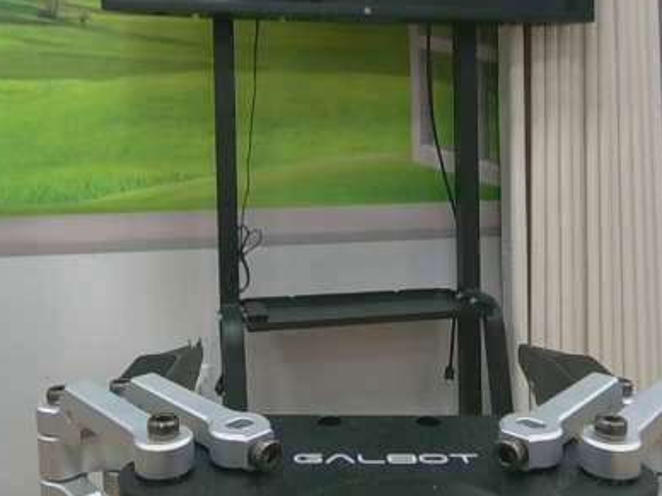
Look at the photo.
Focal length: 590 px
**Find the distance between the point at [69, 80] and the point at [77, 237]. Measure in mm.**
295 mm

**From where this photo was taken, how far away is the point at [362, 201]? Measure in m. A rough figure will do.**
1.18 m

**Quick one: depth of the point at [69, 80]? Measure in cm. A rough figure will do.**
107 cm

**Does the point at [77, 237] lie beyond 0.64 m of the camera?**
yep

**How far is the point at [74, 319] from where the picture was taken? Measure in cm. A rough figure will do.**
112 cm

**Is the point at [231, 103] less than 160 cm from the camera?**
yep

